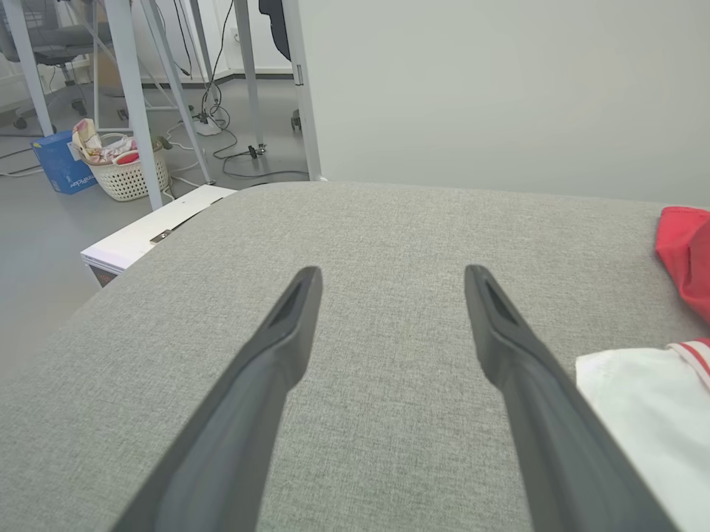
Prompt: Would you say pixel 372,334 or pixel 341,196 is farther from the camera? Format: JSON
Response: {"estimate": "pixel 341,196"}

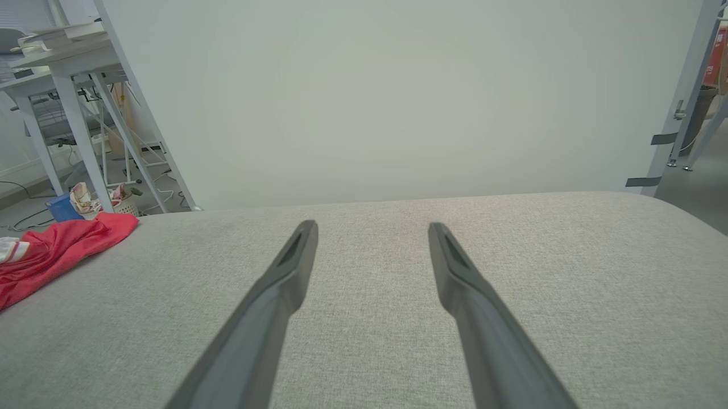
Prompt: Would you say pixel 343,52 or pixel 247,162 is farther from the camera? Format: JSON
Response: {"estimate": "pixel 247,162"}

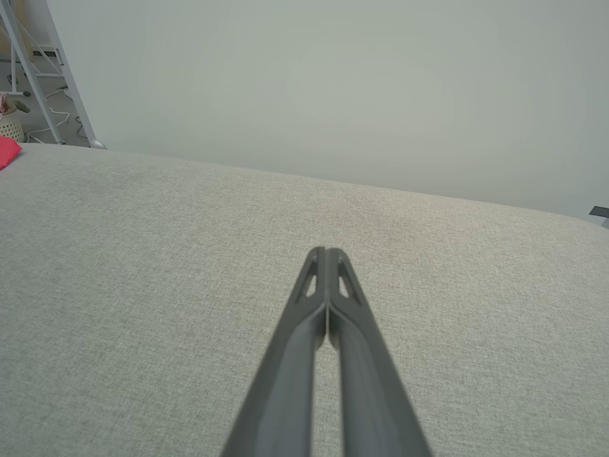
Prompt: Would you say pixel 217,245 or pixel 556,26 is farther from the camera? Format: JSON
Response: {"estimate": "pixel 556,26"}

